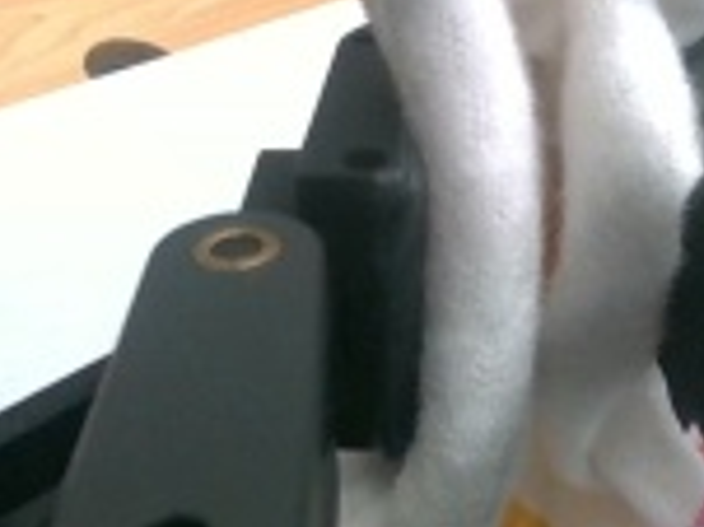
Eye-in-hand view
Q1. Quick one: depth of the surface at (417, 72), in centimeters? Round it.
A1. 9 cm

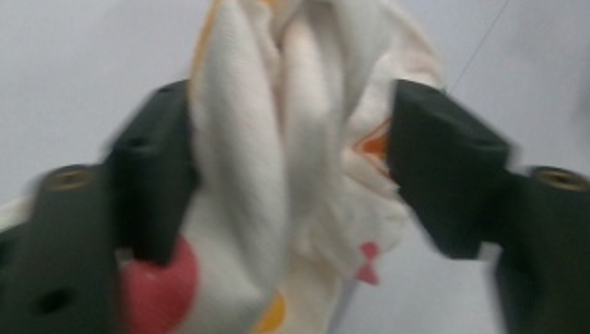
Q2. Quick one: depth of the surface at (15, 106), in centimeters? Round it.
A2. 11 cm

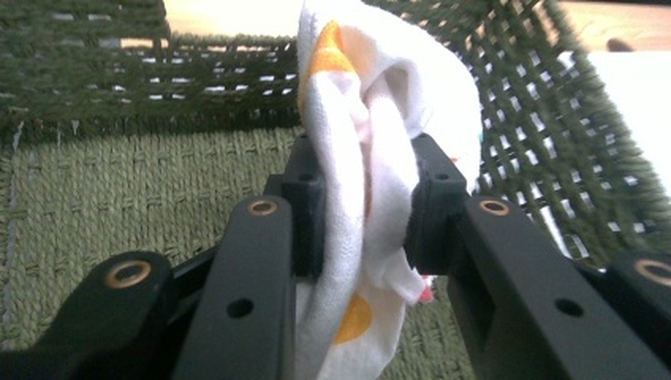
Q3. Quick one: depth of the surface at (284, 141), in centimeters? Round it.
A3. 22 cm

